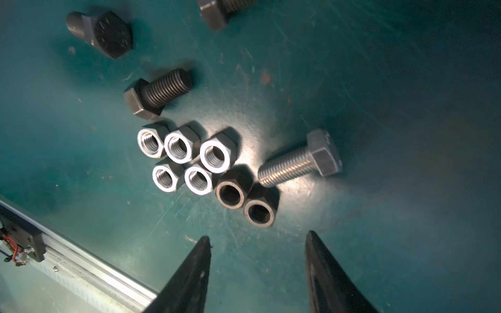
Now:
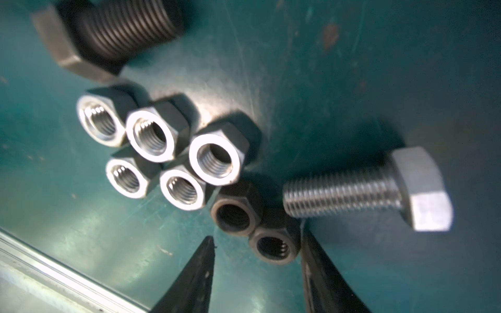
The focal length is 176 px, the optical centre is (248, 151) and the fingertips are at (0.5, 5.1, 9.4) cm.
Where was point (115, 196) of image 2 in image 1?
[155, 198]
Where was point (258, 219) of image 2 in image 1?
[245, 194]
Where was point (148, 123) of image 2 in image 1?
[177, 139]
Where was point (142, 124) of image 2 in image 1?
[173, 140]
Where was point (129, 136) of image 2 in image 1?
[166, 149]
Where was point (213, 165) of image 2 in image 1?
[214, 161]
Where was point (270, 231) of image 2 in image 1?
[255, 200]
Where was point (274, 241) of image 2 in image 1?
[259, 208]
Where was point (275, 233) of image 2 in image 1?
[258, 201]
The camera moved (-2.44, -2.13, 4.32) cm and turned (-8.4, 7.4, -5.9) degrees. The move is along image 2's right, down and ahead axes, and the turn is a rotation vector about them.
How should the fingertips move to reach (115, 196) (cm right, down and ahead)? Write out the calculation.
In image 1: (155, 198)
Lens distortion: small
Without the rotation = (155, 198) rotated by (8.4, -7.4, 5.9) degrees = (123, 162)
Shift in y = 162 − 196 = -34 px
Pixels from centre = 162 − 151 = 11 px
Depth = (focal length × move down − pixels from centre × move ahead) ÷ shift = (176 × (-2.13) − 11 × 4.32) ÷ (-34) = (-374.88 − 47.52) ÷ (-34) = -422.4 ÷ (-34) = 12.4 cm
Right of the camera ≈ -9.5 cm
Down from the camera ≈ 3.0 cm
From the fingertips = (right, down, depth) − fingertips = (-9.5, 3.0, 12.4) − (0.5, 5.1, 9.4) = (-10.0, -2.1, 3.0) cm
Between the fingers? no
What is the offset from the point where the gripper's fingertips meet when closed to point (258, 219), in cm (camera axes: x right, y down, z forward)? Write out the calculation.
In image 1: (245, 194)
Lens distortion: small
Without the rotation = (245, 194) rotated by (8.4, -7.4, 5.9) degrees = (219, 166)
Shift in y = 166 − 219 = -53 px
Pixels from centre = 166 − 151 = 15 px
Depth = (focal length × move down − pixels from centre × move ahead) ÷ shift = (176 × (-2.13) − 15 × 4.32) ÷ (-53) = (-374.88 − 64.8) ÷ (-53) = -439.68 ÷ (-53) = 8.3 cm
Right of the camera ≈ 0.5 cm
Down from the camera ≈ 3.0 cm
From the fingertips = (right, down, depth) − fingertips = (0.5, 3.0, 8.3) − (0.5, 5.1, 9.4) = (0.0, -2.1, -1.1) cm
Between the fingers? no
